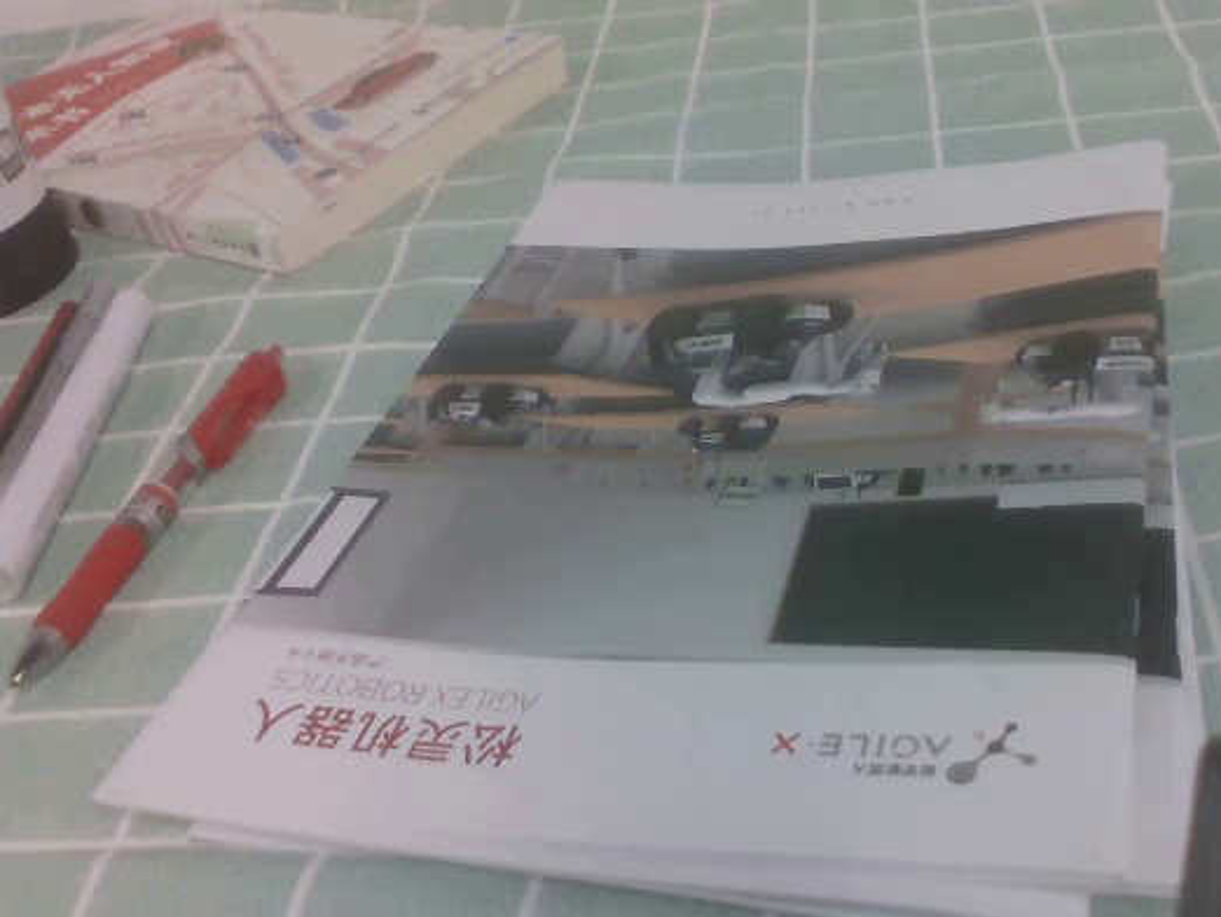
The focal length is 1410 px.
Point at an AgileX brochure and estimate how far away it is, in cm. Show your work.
Location: (796, 539)
Edges: (257, 593), (1175, 536)
Size in pixels = √((1175 − 257)² + (593 − 536)²) = 920 px
Real size ≈ 21.8 cm
Depth = focal length × real size ÷ size in pixels = 1410 × 21.8 ÷ 920 = 33.4 cm
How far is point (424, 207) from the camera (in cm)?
53.1
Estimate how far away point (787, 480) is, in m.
0.355
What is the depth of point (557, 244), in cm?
47.1
